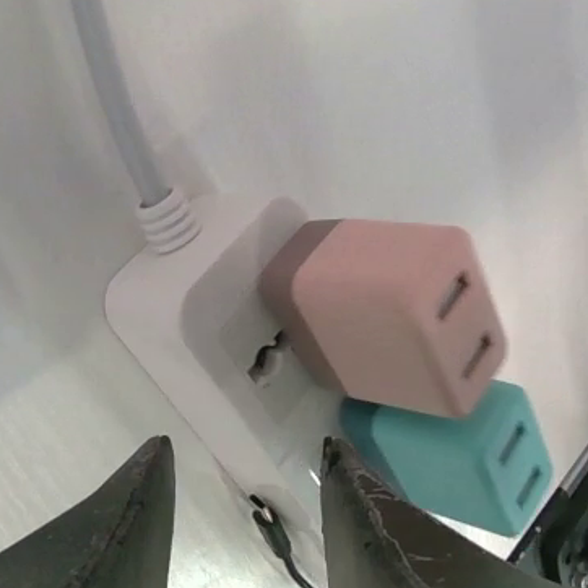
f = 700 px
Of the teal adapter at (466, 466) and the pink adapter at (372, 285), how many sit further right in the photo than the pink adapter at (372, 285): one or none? one
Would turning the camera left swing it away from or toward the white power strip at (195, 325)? toward
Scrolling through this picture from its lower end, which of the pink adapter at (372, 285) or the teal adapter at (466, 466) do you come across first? the teal adapter
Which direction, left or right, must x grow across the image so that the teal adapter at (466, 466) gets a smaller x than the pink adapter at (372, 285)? left
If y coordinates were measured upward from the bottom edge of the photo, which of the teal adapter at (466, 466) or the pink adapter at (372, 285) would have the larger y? the pink adapter
